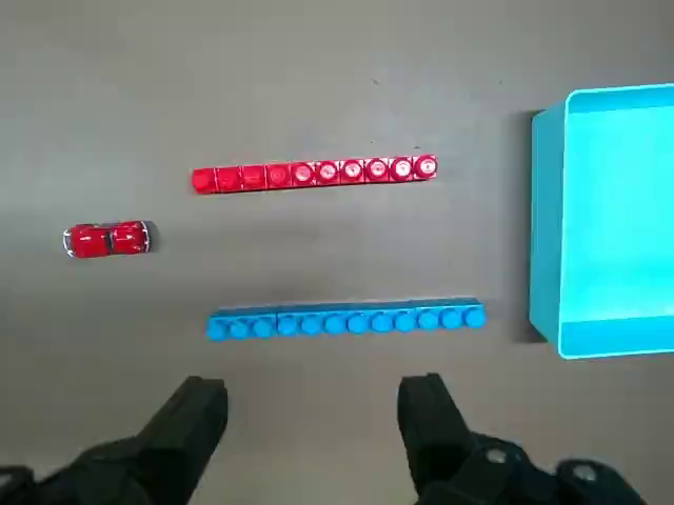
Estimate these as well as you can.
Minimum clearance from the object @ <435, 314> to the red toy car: 12.5 cm
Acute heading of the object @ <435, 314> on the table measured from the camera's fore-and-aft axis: 87°
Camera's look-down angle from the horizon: 81°
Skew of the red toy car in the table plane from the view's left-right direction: 3°
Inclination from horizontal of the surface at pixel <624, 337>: 86°
